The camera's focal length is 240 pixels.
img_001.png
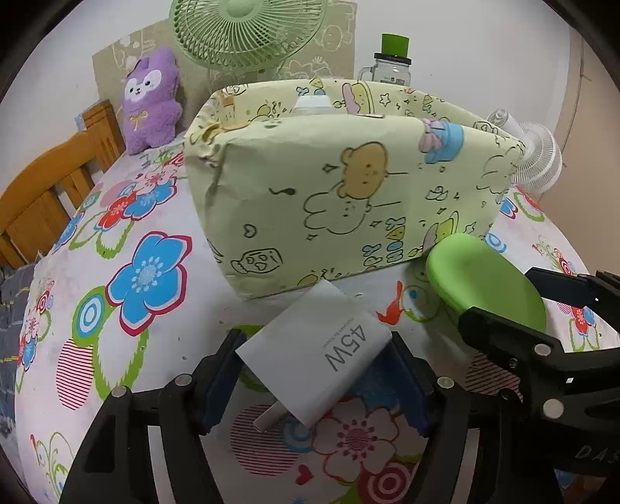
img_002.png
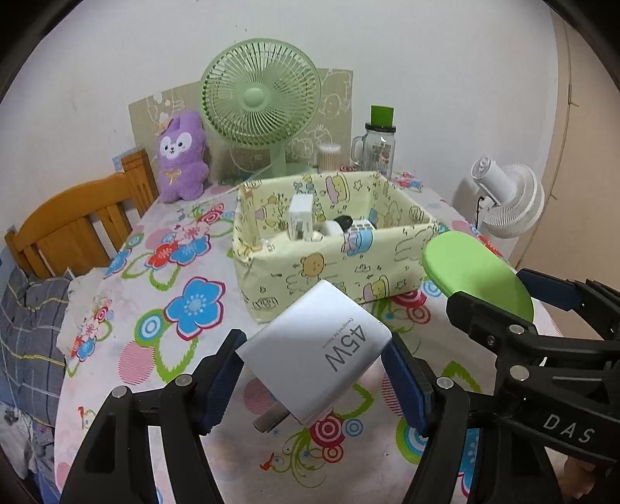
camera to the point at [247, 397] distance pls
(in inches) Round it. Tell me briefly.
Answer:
It's about 7 inches away.
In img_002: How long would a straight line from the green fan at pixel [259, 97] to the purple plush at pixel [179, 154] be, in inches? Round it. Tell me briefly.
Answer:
Best guess: 10 inches.
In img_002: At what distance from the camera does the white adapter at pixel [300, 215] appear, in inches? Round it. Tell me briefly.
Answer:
Approximately 10 inches.
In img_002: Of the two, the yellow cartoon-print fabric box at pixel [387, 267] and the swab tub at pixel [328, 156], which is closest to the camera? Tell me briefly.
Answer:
The yellow cartoon-print fabric box is the nearer one.
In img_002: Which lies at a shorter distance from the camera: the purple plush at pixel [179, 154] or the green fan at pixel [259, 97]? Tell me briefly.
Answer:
The green fan is nearer.
